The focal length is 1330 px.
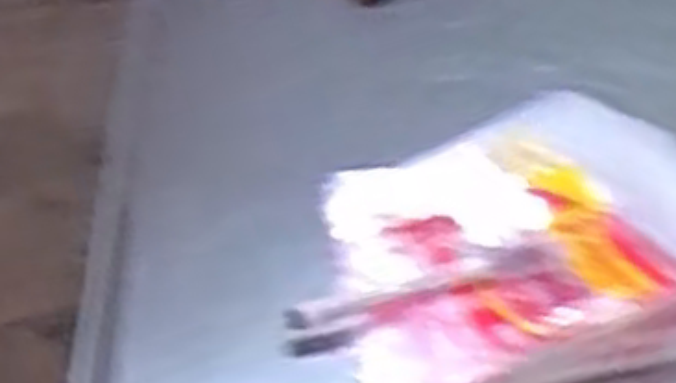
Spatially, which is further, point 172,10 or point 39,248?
point 39,248

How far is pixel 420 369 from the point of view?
2.084ft

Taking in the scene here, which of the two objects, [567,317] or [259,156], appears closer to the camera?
[567,317]

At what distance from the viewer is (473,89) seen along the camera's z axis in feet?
2.75

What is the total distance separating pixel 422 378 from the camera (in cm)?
63.2

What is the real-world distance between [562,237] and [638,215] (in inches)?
1.77

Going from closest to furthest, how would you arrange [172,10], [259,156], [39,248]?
[259,156], [172,10], [39,248]

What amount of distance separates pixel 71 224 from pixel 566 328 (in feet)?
4.91

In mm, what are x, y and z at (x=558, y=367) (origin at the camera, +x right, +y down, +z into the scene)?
(104, 82, 629)

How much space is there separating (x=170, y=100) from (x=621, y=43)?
0.30 m

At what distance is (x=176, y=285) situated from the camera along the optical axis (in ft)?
2.44

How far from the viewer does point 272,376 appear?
676mm

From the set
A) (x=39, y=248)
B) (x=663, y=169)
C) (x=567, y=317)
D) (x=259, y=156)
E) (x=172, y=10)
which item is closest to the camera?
(x=567, y=317)

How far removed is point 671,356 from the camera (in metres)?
0.64

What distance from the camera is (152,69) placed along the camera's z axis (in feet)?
2.97

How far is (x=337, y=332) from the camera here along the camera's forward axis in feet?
2.20

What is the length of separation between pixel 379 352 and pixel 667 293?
0.14 meters

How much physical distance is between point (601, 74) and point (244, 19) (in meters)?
0.25

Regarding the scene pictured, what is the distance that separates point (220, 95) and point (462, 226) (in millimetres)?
235

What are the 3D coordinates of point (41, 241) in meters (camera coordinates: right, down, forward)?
(-0.443, 0.074, 2.011)

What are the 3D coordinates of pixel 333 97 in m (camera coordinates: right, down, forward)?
(-0.003, -0.060, 0.849)

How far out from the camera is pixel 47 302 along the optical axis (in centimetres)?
188.7
